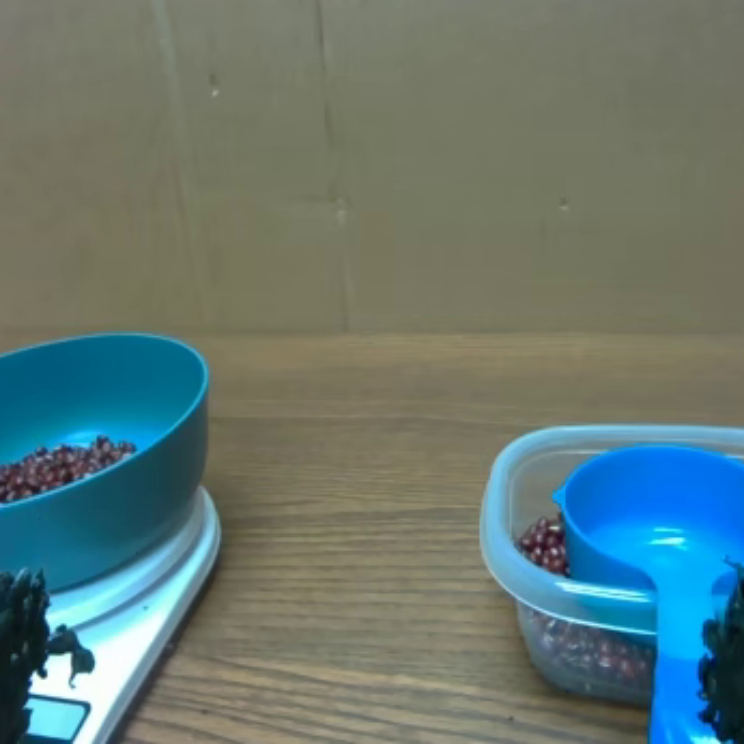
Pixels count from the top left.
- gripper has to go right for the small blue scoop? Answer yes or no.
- Yes.
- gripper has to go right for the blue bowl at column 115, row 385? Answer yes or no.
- No.
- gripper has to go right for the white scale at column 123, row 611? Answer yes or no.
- No.
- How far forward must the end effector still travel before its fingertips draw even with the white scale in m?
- 0.169 meters.
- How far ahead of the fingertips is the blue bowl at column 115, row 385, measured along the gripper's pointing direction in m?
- 0.296 meters.
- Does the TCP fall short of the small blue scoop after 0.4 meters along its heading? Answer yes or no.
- No.
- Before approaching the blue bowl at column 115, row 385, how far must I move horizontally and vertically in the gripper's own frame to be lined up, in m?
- Left 0.164 meters and down 0.118 meters.
